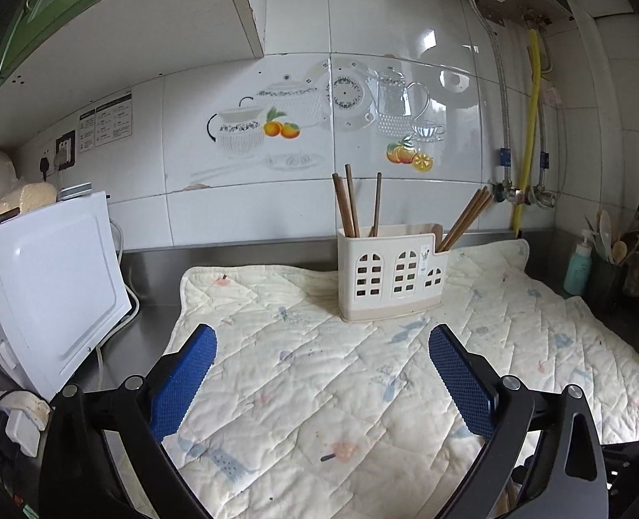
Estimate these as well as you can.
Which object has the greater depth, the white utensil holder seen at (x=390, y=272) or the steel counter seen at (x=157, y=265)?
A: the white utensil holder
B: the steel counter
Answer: B
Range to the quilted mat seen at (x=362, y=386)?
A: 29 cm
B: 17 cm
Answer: A
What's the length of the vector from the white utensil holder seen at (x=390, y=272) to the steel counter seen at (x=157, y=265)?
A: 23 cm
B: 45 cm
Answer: B
